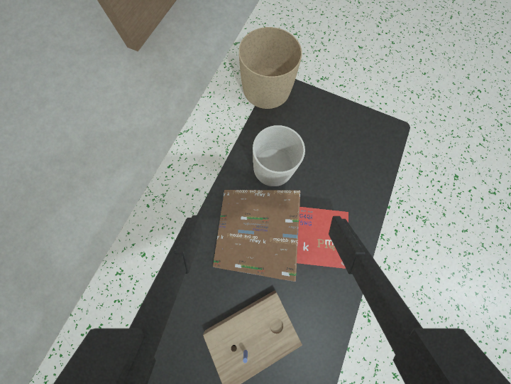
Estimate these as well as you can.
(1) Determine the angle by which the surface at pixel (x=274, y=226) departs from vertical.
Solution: about 68°
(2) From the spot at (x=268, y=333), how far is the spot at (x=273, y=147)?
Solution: about 239 mm
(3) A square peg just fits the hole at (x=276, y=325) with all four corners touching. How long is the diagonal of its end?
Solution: about 16 mm
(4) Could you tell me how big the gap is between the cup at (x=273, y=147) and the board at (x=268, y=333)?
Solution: about 137 mm
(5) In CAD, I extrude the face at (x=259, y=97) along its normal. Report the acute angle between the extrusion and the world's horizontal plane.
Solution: about 3°
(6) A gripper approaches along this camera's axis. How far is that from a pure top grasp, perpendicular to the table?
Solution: about 14°
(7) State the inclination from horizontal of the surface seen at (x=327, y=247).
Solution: about 0°
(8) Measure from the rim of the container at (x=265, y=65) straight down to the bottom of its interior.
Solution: about 62 mm
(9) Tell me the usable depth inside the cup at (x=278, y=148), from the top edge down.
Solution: about 57 mm
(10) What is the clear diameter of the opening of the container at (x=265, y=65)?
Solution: about 82 mm
